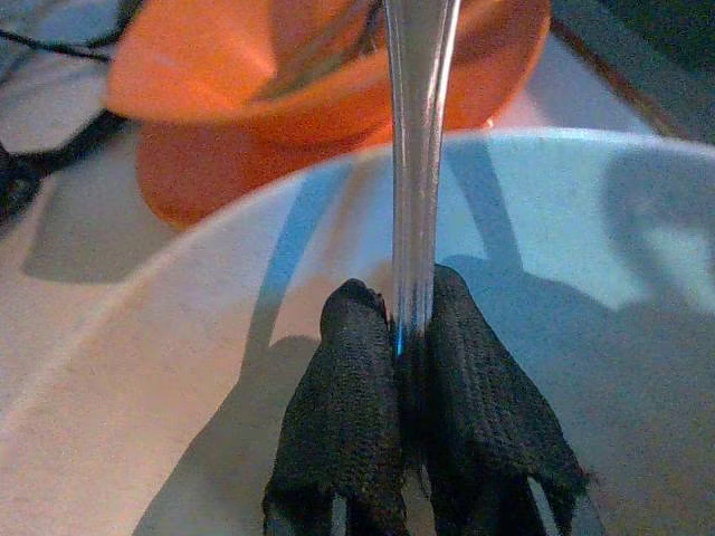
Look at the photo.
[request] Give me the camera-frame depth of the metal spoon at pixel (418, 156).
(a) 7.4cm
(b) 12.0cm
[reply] a
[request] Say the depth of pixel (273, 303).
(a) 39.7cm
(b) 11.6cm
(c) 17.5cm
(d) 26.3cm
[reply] b
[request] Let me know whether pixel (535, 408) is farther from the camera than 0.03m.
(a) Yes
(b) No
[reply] a
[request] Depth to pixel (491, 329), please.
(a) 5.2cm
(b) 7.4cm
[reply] b
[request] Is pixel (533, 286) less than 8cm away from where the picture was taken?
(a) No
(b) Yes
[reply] a
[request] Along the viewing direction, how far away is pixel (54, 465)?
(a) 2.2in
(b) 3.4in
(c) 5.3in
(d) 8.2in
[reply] b
